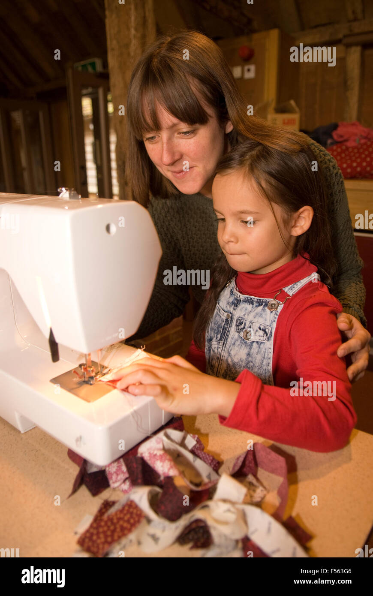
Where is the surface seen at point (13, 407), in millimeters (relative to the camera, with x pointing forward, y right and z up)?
(823, -357, -228)

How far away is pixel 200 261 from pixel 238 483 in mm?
914

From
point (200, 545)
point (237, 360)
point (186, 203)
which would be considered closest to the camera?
point (200, 545)

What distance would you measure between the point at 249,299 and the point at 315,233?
9.7 inches

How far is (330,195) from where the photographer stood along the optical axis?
1.24 m

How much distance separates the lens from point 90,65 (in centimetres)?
394

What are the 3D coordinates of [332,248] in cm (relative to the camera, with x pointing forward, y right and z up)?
(112, 41, 14)

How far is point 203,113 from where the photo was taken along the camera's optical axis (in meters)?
1.02

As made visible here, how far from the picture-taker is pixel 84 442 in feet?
2.21

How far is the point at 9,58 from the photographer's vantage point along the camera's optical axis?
5.36 m

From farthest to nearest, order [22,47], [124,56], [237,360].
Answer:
[22,47] > [124,56] > [237,360]

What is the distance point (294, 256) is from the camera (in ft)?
3.45

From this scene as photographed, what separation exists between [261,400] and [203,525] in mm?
224

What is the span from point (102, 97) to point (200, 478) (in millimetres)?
4191

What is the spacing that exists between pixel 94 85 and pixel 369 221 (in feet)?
9.59

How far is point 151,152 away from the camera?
3.70 feet

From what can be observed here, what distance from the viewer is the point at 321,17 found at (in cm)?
381

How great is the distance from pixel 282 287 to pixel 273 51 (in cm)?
289

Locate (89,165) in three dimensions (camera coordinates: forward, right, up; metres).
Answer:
(4.40, -1.07, 1.47)

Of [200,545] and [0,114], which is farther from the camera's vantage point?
[0,114]

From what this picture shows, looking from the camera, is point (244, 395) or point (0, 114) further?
point (0, 114)

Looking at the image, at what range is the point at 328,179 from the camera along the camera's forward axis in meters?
1.22
